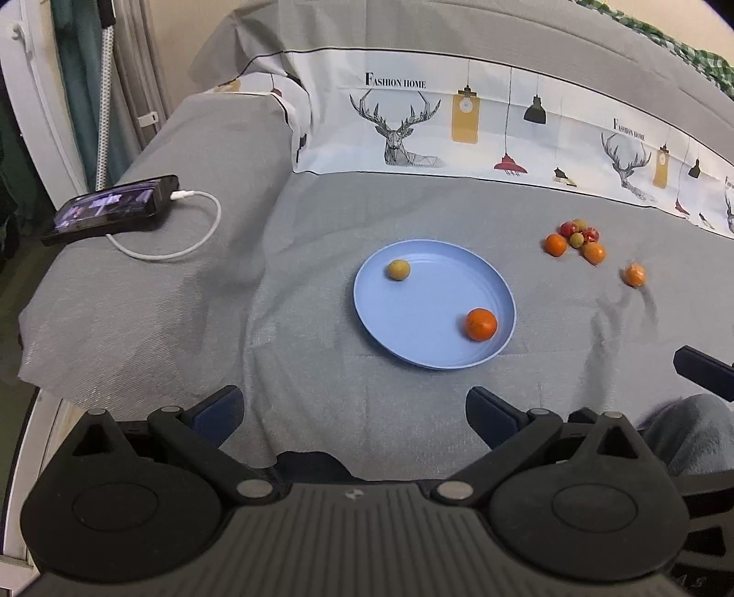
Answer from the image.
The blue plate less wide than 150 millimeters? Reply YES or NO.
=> NO.
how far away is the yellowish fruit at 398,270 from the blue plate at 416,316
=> 63 millimeters
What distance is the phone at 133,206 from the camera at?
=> 260 millimeters from the camera.
